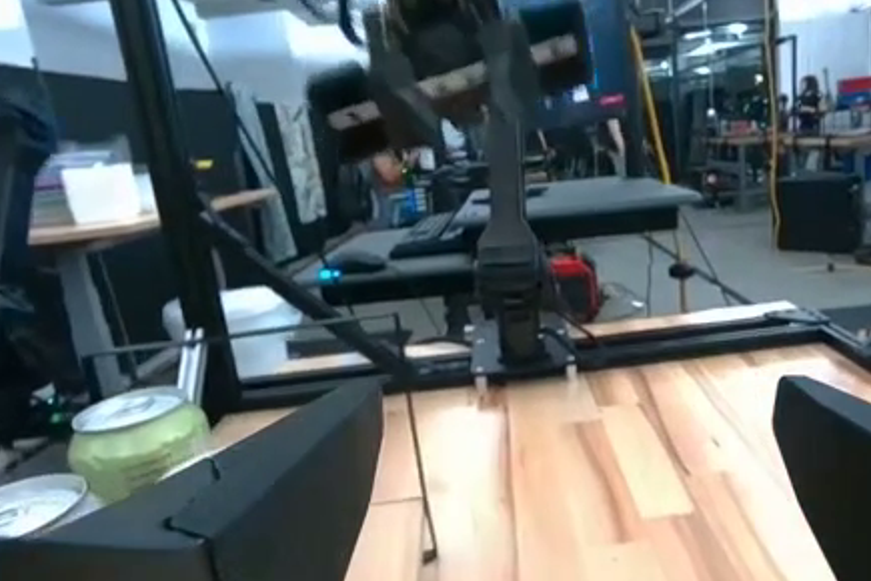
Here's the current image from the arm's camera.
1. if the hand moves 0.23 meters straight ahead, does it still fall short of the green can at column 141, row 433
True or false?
false
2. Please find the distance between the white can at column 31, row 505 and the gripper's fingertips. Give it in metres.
I'd put it at 0.256 meters.
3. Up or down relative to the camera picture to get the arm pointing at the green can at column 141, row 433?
Head down to aim at the green can at column 141, row 433.
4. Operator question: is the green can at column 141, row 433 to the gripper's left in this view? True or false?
true
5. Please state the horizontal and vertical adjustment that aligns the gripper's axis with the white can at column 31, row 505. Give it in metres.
In the tool frame, pointing the fingers straight at the white can at column 31, row 505 calls for a shift of 0.204 meters left and 0.111 meters down.
